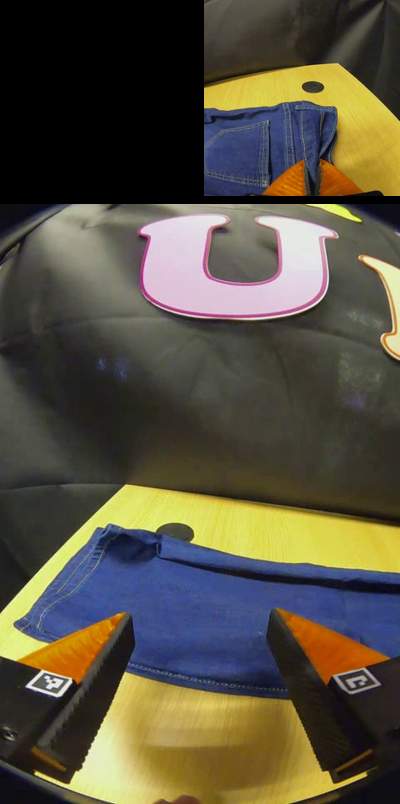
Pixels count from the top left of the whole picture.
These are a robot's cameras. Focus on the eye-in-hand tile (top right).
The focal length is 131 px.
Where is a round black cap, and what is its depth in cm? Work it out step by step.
Position in the image: (312, 86)
Edges: (301, 87), (324, 87)
Span in the image = 324 - 301 = 23 px
True span ≈ 5.9 cm
Distance from the camera = focal length * true span / span in the image = 131 * 5.9 / 23 = 33.6 cm
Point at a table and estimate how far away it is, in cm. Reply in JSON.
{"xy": [377, 126], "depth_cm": 23.5}
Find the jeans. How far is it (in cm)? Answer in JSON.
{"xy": [279, 138], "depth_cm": 18.4}
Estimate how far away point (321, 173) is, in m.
0.108
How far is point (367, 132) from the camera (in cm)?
22.4
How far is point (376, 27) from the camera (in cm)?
38.6
